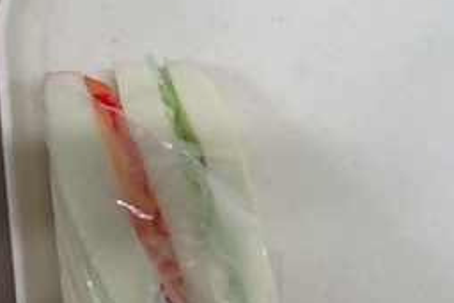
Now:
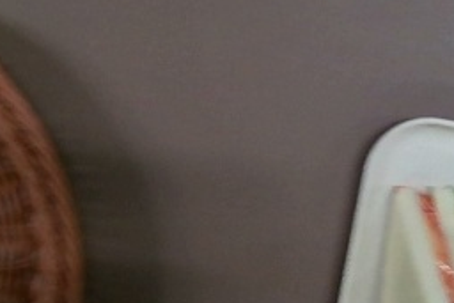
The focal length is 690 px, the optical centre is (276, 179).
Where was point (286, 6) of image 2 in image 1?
out of view
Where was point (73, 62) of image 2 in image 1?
out of view
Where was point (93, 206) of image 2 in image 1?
out of view
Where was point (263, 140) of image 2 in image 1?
out of view
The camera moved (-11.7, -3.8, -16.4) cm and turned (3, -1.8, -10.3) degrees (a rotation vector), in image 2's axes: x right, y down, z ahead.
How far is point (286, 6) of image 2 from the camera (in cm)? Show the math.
Match in image 1: out of view, so can't triangulate
Depth by eye ≈ 37.0 cm
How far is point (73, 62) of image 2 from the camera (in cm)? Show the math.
Match in image 1: out of view, so can't triangulate
Depth by eye ≈ 37.6 cm
